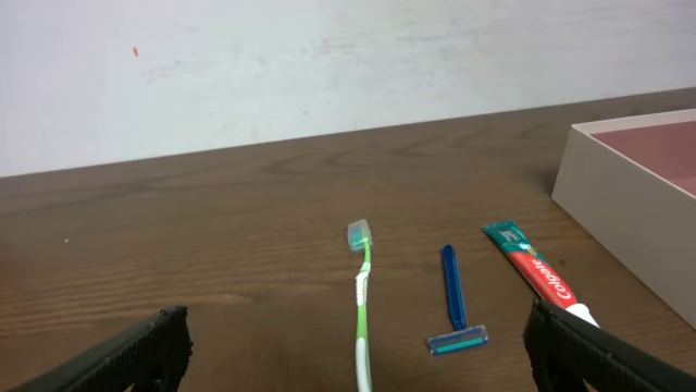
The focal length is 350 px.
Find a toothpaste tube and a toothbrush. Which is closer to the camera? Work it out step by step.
Toothpaste tube: at (551, 289), depth: about 27.9 cm
Toothbrush: at (359, 229), depth: about 37.4 cm
Comparison: 27.9 < 37.4
Closer to the camera: toothpaste tube
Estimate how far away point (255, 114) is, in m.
0.58
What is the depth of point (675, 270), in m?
0.27
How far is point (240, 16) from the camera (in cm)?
50.1
